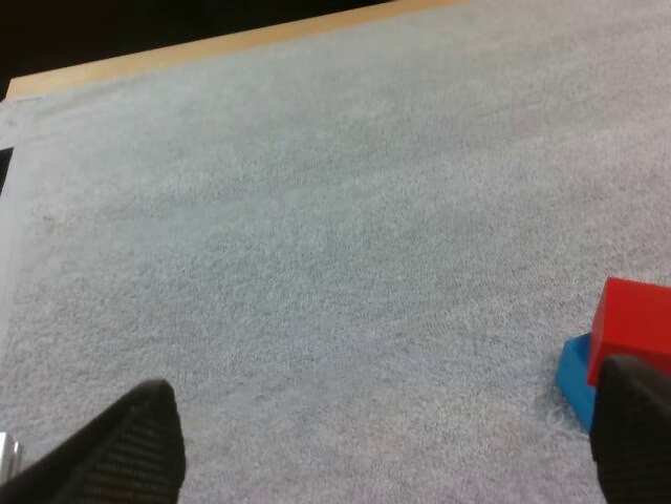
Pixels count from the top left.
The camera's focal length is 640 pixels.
Which object lies further away from the lens, point <295, 315> or point <208, 217>? Answer: point <208, 217>
Depth of point <139, 173> from the viewer, in centimetres? Leave out the unit. Answer: 43.9
How far away does point <514, 273> sit from the point where this was shot, in centimetres? Leave out the unit. Answer: 32.4
What's the camera's distance to point <160, 322>, in centimetres? Leave out the unit. Answer: 34.0
